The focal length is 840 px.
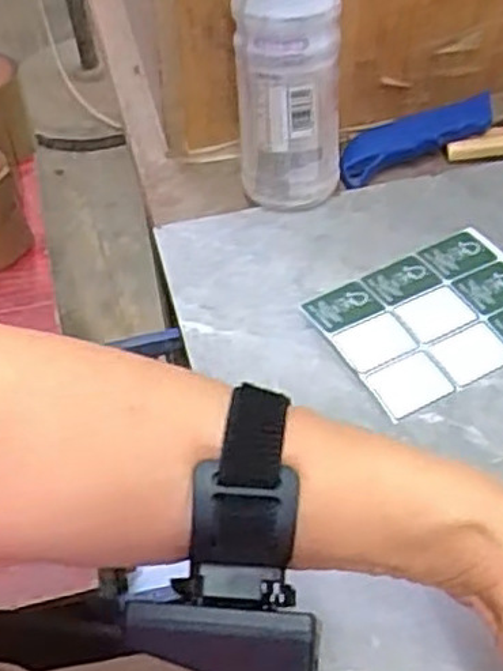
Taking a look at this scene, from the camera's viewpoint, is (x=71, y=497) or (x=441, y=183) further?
(x=441, y=183)

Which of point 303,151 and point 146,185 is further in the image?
point 146,185

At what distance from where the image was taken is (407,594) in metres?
0.398

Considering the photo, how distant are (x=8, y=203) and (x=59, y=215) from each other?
2.502 feet

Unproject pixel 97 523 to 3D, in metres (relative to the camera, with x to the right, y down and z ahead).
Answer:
(-0.052, 0.063, 0.283)

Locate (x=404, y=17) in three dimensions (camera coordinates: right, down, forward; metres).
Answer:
(0.105, -0.218, 0.579)

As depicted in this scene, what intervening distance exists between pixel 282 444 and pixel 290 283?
25.1 cm

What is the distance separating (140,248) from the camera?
158.2 cm

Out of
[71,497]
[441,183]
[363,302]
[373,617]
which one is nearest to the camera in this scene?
[71,497]

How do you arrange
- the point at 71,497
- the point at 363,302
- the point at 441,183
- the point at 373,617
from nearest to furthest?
the point at 71,497 < the point at 373,617 < the point at 363,302 < the point at 441,183

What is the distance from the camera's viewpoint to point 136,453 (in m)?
0.278

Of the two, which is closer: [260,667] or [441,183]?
[260,667]

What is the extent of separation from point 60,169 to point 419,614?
1.493 meters

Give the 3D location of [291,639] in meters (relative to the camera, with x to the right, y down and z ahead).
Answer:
(0.014, 0.105, 0.293)

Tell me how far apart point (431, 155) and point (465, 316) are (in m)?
0.161

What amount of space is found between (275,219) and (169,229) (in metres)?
0.073

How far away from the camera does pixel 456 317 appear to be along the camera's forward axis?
509 millimetres

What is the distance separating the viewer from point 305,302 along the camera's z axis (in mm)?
522

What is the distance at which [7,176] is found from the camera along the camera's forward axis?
0.851 metres

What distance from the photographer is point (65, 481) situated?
0.274 metres

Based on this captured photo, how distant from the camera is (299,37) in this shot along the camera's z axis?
0.497m

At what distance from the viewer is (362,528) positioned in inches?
11.49

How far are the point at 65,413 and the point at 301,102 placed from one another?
0.313 meters
